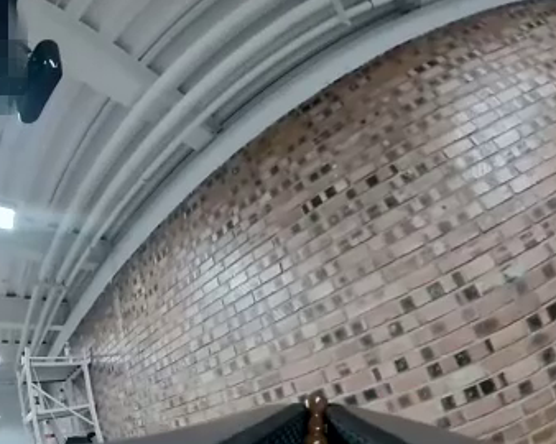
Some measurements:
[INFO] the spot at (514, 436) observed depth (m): 0.36
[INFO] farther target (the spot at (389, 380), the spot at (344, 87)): spot at (344, 87)
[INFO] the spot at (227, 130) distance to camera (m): 1.64
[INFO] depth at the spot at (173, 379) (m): 1.21
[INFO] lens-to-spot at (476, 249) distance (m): 0.66
